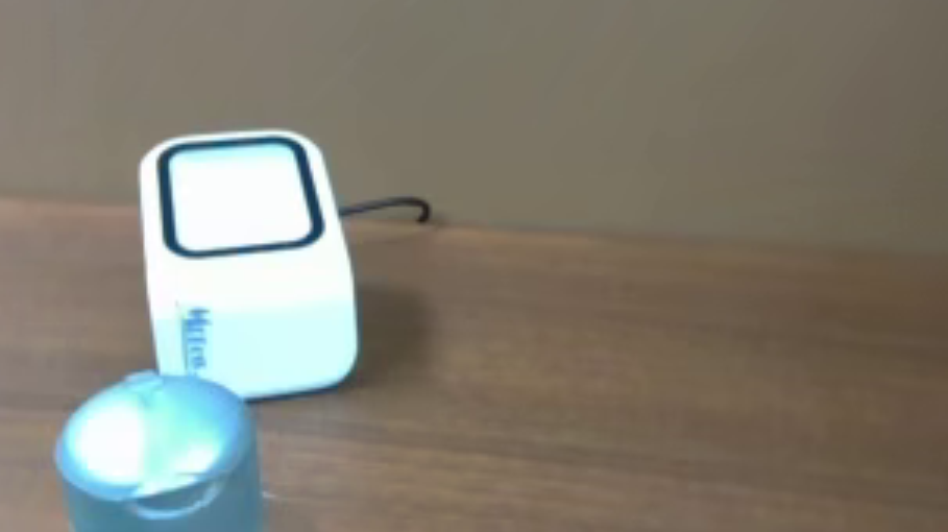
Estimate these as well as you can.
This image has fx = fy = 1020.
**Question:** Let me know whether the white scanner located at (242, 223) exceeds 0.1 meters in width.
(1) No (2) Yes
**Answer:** 1

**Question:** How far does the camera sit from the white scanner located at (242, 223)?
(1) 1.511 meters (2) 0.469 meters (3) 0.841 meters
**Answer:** 2

